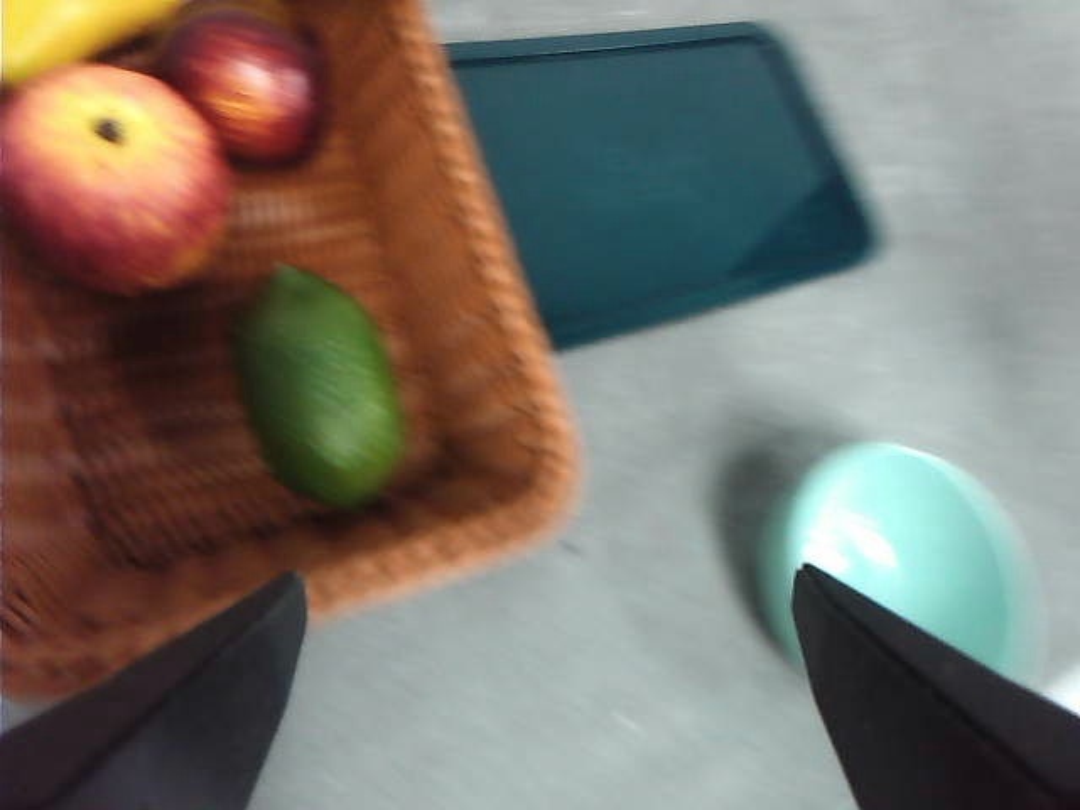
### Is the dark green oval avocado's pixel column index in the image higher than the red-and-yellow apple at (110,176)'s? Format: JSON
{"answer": "yes"}

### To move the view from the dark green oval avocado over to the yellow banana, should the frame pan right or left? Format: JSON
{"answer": "left"}

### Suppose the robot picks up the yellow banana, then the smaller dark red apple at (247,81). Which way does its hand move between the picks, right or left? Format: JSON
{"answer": "right"}

